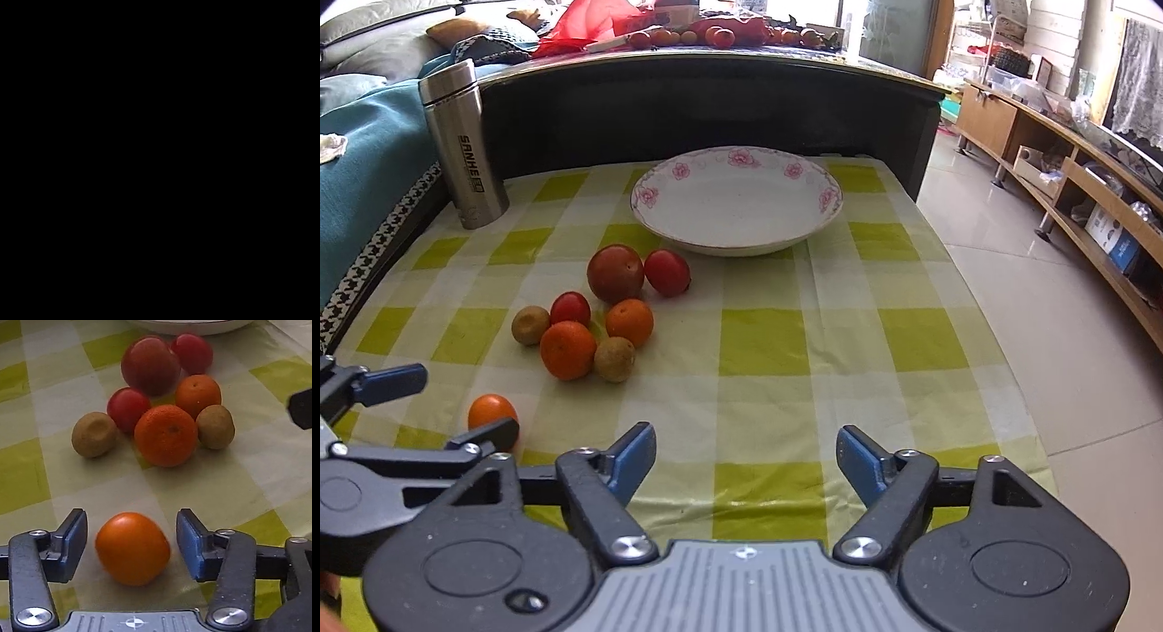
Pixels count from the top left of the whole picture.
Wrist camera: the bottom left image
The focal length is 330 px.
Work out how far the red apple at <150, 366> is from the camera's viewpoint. 22.2 centimeters
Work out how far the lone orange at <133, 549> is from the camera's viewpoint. 14.3 centimeters
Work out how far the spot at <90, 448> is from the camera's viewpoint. 19.8 centimeters
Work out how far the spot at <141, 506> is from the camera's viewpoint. 18.5 centimeters
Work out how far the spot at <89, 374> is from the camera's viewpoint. 26.8 centimeters
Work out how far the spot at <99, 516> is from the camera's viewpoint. 18.3 centimeters
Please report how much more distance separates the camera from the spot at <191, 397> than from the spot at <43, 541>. 10.1 centimeters
